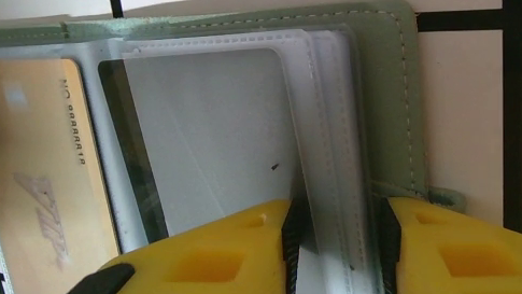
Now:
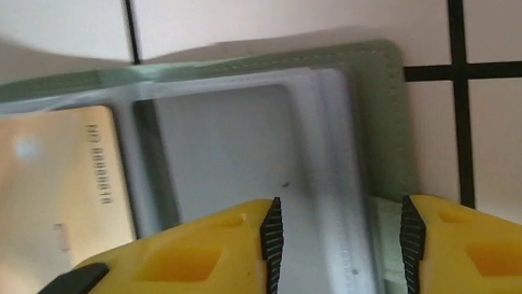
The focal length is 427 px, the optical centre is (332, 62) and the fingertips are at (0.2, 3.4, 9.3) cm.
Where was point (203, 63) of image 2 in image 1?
[181, 18]
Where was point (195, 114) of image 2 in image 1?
[171, 80]
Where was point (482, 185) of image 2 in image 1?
out of view
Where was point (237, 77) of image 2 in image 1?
[218, 37]
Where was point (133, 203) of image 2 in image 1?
[104, 168]
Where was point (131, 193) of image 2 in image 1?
[102, 157]
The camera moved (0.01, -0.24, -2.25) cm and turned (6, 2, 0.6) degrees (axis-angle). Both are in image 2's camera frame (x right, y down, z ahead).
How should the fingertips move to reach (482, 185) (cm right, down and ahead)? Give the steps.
Match in image 1: out of view, so can't triangulate
Depth ≈ 10.6 cm
Right of the camera = (x - centre x) * depth / focal length = (482 - 332) * 10.6 / 427 = 3.7 cm
Down from the camera = (y - centre y) * depth / focal length = (185 - 62) * 10.6 / 427 = 3.1 cm
From the fingertips = (right, down, depth) - fingertips = (3.7, 3.1, 10.6) - (0.2, 3.4, 9.3) = (3.5, -0.3, 1.3) cm
Between the fingers? maybe
